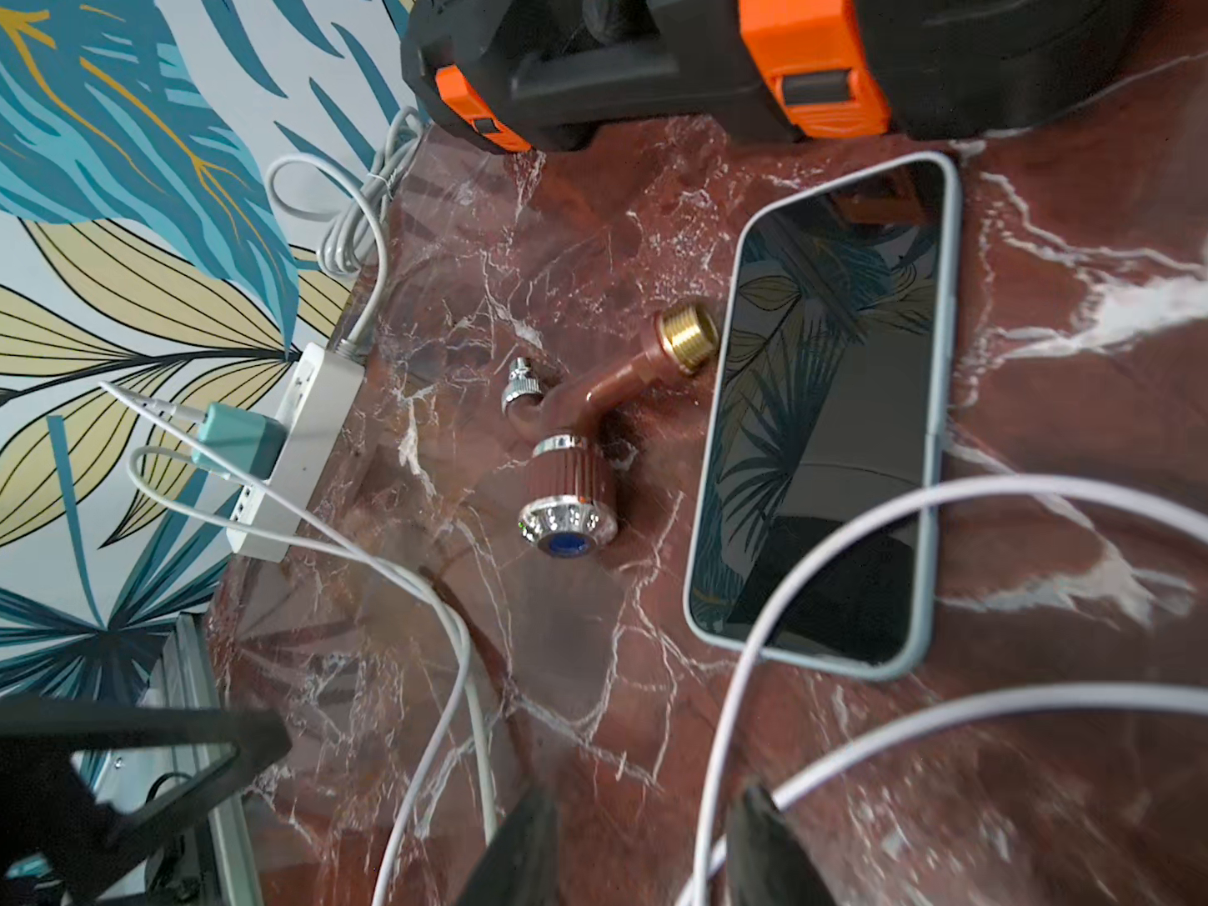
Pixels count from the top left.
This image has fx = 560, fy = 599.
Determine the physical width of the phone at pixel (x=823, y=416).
Approximately 7.7 cm.

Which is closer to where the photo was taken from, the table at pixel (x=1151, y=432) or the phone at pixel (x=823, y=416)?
The table.

